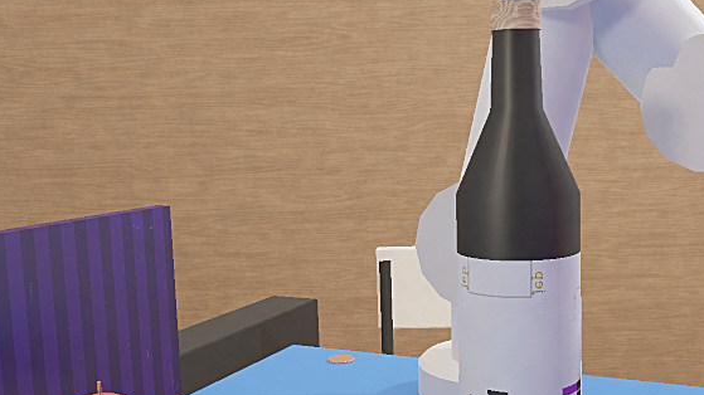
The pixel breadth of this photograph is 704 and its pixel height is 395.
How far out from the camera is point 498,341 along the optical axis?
19.38 inches

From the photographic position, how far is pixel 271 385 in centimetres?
75.2

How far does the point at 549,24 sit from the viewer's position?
2.011ft

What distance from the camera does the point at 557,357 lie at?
1.612ft

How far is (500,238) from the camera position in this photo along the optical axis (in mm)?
485
